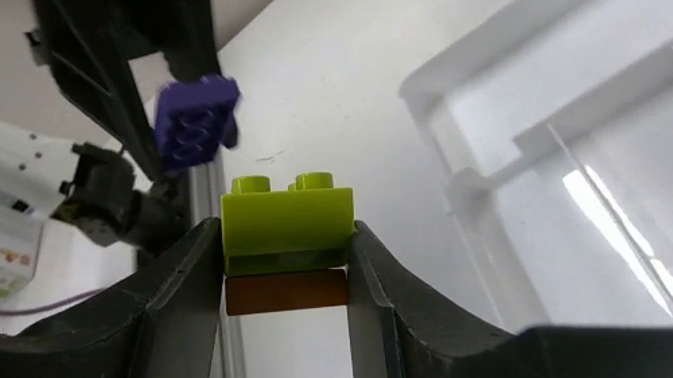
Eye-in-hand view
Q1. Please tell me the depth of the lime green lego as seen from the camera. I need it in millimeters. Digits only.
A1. 130

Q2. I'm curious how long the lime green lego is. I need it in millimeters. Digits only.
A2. 32

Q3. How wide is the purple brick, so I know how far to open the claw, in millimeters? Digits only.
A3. 31

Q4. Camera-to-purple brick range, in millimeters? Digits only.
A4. 206

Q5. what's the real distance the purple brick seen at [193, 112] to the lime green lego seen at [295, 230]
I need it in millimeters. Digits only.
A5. 94

